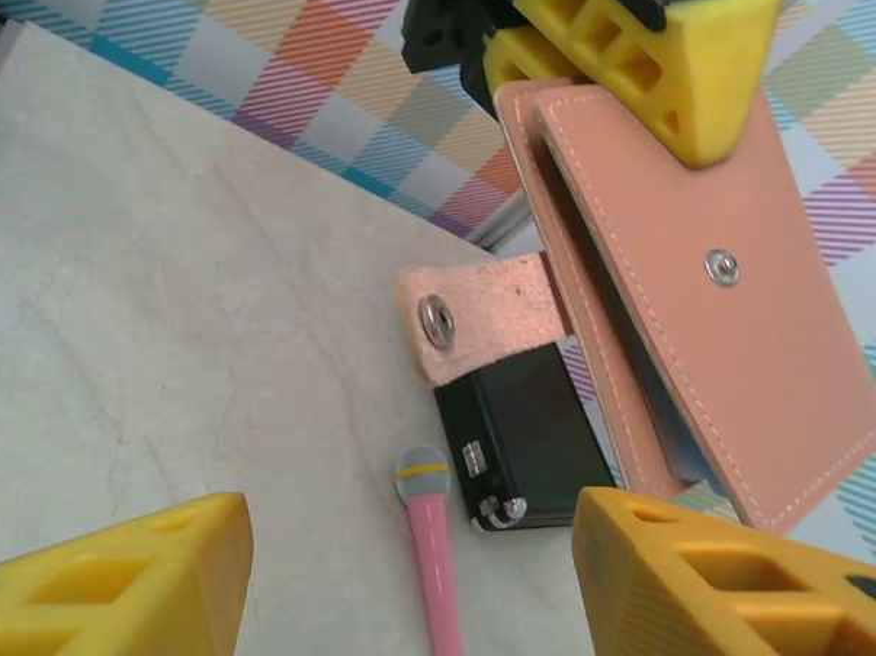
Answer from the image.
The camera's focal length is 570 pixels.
Question: 0.2 meters forward along the gripper axis — would that still leave it short of the pink microphone near 422,473? Format: JSON
Answer: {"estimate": true}

Question: The pink microphone near 422,473, left or right of the fingertips, and how much? Report lengths in metres. Format: JSON Use signs: + is right.
Answer: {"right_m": 0.012}

